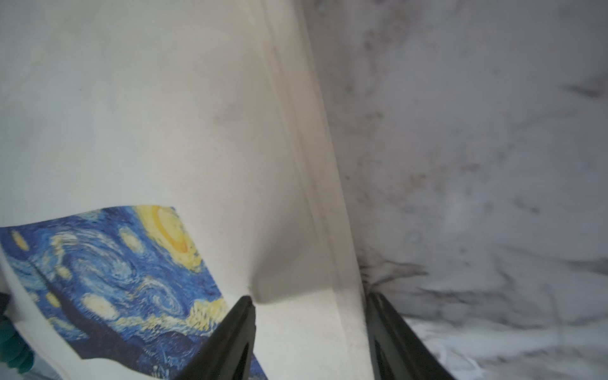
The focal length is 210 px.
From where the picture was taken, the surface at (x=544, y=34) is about 4.9 centimetres away.
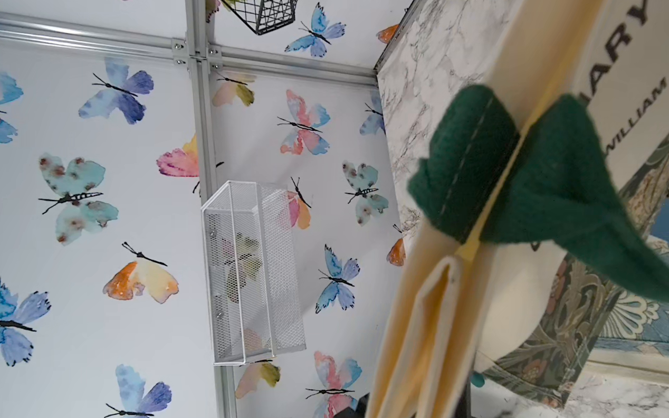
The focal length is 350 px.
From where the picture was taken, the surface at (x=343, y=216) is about 82.9 centimetres away.
